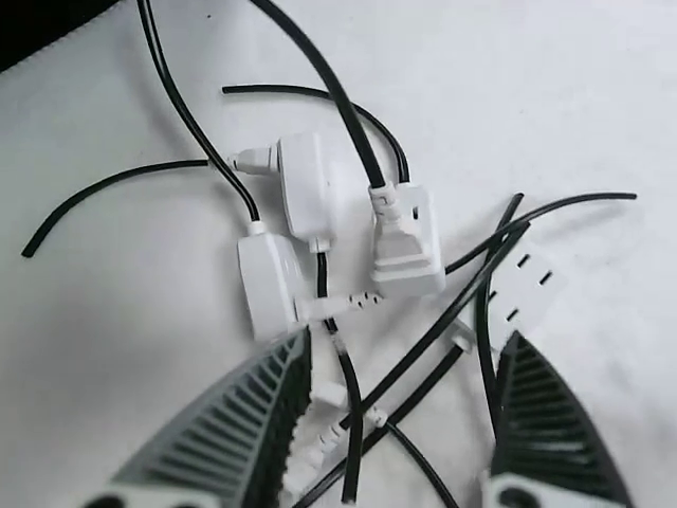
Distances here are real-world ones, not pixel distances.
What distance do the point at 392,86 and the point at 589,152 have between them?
10.3 centimetres

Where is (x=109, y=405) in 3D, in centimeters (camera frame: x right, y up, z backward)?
(-11.9, -7.9, -24.9)

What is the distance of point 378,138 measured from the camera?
0.817 ft

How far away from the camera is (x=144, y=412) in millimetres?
246

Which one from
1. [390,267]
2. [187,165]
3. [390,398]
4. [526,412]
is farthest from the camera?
[187,165]

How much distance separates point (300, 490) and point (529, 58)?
239mm

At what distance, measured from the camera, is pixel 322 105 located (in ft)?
0.83

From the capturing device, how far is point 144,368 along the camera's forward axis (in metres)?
0.25

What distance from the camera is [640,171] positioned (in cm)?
22.9

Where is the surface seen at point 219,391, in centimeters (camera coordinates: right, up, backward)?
(-2.5, -2.9, -10.0)

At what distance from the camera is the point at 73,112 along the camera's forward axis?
275mm

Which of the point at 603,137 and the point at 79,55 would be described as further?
the point at 79,55

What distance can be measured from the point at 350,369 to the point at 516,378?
5.08 inches

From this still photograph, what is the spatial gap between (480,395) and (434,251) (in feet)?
0.25

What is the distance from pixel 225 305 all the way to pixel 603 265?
18.6 cm

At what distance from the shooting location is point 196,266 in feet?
0.83

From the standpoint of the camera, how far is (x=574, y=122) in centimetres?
23.7

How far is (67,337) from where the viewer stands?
0.843ft

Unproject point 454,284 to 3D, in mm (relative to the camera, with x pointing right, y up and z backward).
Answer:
(56, -15, -234)

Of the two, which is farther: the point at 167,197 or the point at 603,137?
the point at 167,197

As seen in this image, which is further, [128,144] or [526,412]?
[128,144]

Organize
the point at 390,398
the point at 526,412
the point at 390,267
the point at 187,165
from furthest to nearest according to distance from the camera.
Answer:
the point at 187,165 → the point at 390,398 → the point at 390,267 → the point at 526,412

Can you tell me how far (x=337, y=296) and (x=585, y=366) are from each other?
11.8cm
